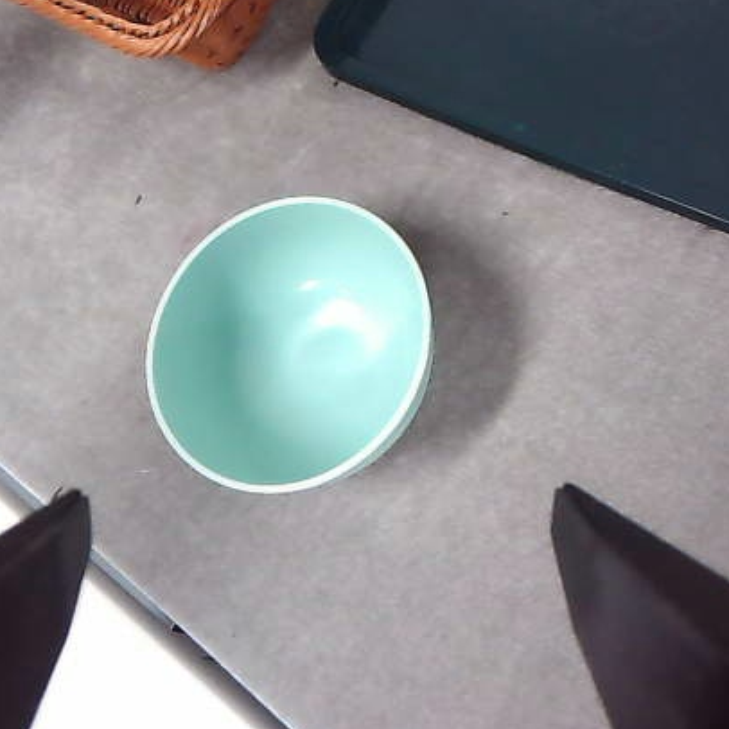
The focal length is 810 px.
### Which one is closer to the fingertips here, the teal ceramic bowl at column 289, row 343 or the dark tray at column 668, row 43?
the teal ceramic bowl

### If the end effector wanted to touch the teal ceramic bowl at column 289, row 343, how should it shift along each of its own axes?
left 1.5 cm, then down 7.3 cm, then forward 23.9 cm

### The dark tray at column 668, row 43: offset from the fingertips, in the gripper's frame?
right 14.9 cm, then up 5.6 cm, then forward 26.4 cm

